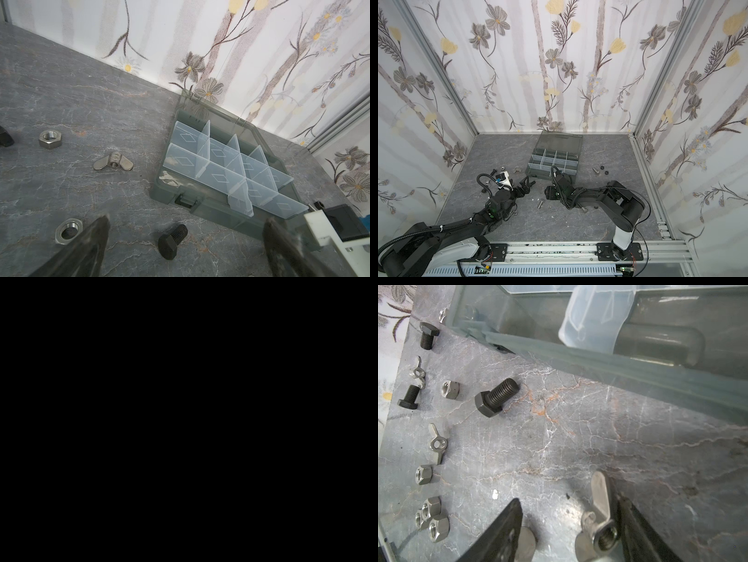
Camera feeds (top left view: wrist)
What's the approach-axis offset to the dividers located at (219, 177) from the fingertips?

approx. 6.1 in

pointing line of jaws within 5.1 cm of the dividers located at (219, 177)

no

